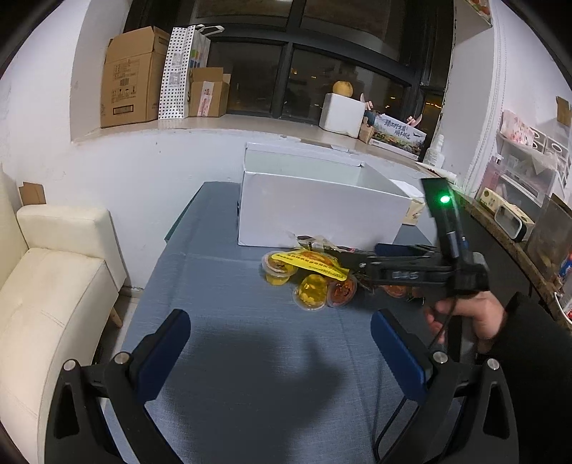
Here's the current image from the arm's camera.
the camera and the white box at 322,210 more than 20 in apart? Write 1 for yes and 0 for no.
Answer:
0
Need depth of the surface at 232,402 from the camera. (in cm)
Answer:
15.9 cm
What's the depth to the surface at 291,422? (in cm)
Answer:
15.1 cm
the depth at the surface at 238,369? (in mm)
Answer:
187 mm
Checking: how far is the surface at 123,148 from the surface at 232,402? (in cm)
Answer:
67.7 cm
